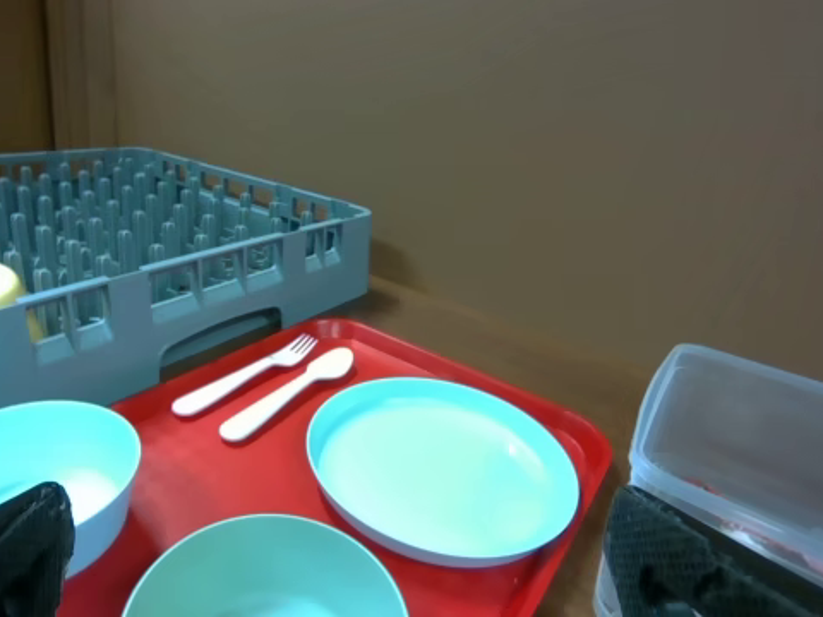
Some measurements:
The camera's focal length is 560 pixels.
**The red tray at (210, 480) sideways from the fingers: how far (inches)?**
Probably 3.4 inches to the left.

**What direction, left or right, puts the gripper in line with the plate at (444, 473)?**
Confirmed: right.

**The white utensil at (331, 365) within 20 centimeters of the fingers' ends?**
no

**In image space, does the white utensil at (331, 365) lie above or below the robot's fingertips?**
In the photo, the white utensil at (331, 365) is above the robot's fingertips.

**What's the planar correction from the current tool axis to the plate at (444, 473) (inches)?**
To line the gripper up with the plate at (444, 473) in its own frame, it should move 2.8 inches to the right and 7.7 inches down.

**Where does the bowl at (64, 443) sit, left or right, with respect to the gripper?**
Looks like left.

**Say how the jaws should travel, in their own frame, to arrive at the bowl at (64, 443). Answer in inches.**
The hand-frame displacement from the fingertips to the bowl at (64, 443) is 6.8 inches to the left, 5.9 inches down and 8.1 inches forward.

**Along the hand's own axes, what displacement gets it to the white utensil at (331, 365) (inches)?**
Shift 0.4 inches to the left, 7.2 inches down and 14.1 inches forward.

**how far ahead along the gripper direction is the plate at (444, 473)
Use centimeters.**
Roughly 23.2 centimeters ahead of the tips.

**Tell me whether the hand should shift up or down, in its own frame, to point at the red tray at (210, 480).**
To aim directly at the red tray at (210, 480), the end effector must shift, in its own frame, down.

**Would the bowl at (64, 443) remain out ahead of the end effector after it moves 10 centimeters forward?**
yes

